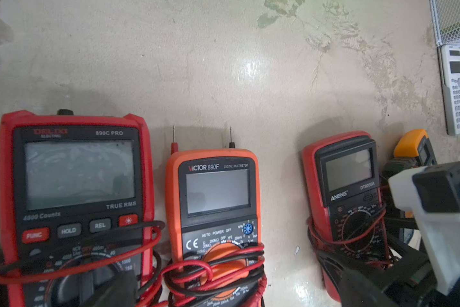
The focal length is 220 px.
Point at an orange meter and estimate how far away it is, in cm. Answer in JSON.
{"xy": [211, 178], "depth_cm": 17.4}
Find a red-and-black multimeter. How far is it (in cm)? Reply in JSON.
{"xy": [340, 160], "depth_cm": 25.5}
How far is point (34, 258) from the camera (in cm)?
11.8
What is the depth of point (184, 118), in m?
0.209
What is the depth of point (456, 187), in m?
0.166
